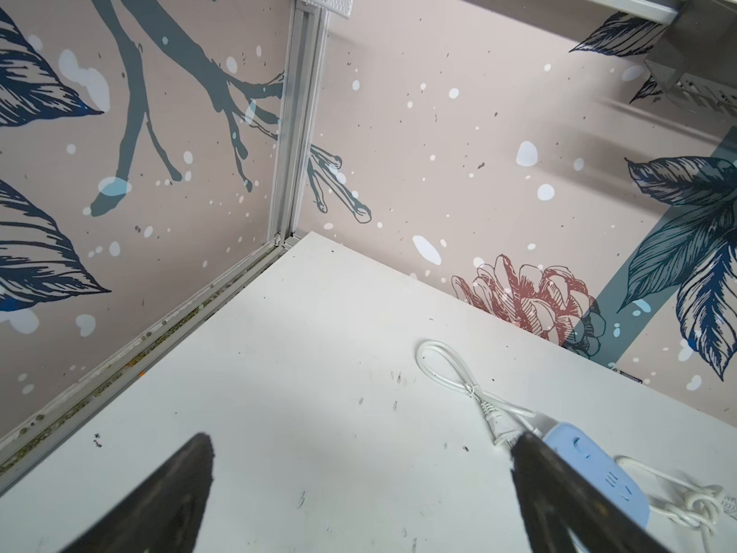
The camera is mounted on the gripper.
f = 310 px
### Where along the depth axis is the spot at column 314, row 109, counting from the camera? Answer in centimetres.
about 50.0cm

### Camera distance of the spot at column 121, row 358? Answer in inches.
about 13.9in

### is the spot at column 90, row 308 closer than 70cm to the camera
yes

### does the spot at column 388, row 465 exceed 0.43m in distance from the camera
no

